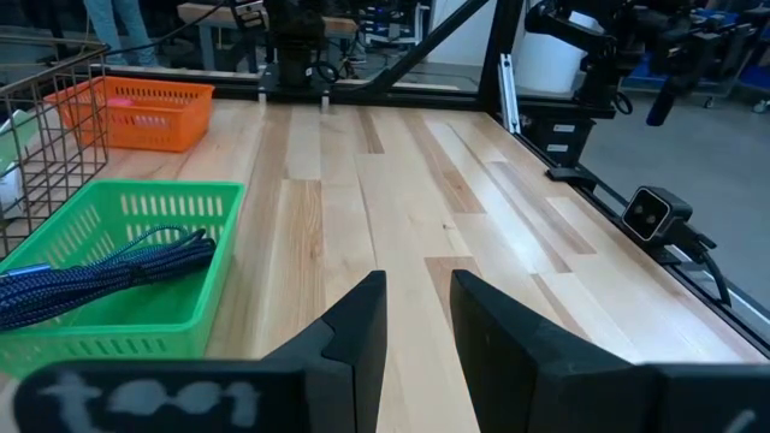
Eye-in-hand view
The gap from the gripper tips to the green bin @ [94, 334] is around 16.7 cm.
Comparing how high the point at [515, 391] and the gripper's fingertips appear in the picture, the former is lower.
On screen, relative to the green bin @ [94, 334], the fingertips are higher.
